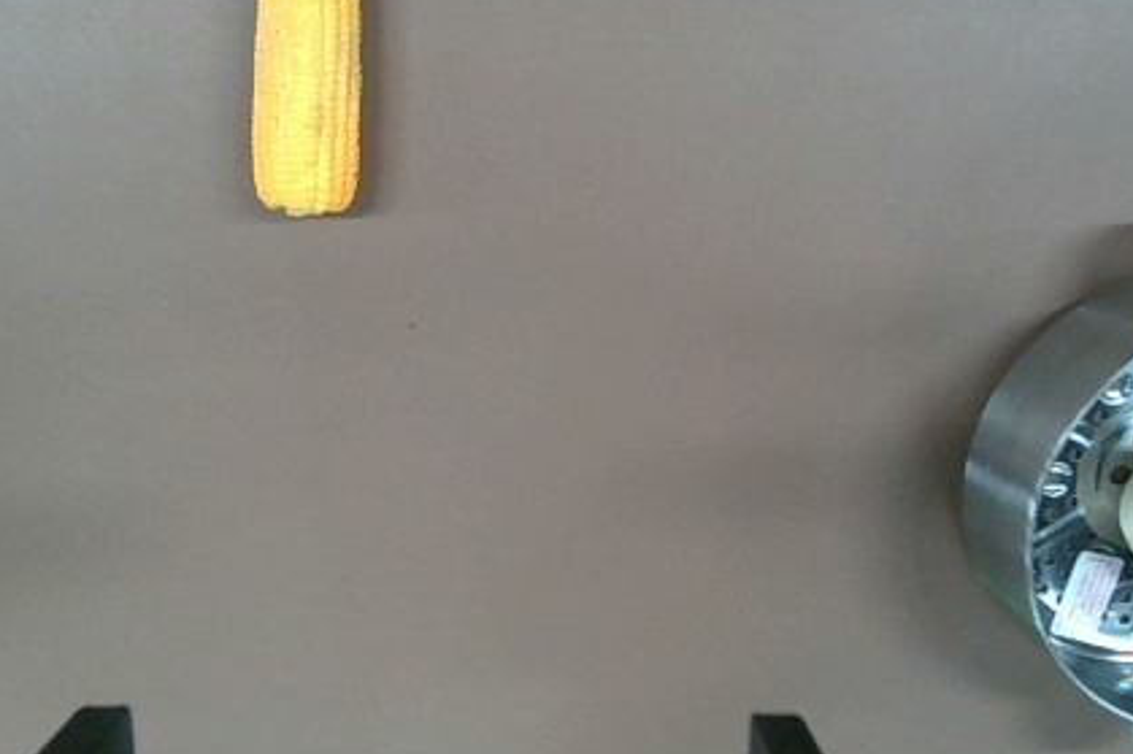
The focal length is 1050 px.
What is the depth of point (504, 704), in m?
0.624
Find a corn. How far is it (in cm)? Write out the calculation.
Position in the image: (306, 112)
Endpoints: (255, 47), (358, 47)
Apparent span = 358 - 255 = 103 px
True span ≈ 4.8 cm
Distance = focal length × true span / apparent span = 1050 × 4.8 / 103 = 48.9 cm
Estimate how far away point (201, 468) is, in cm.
58.0
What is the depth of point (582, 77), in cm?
53.5
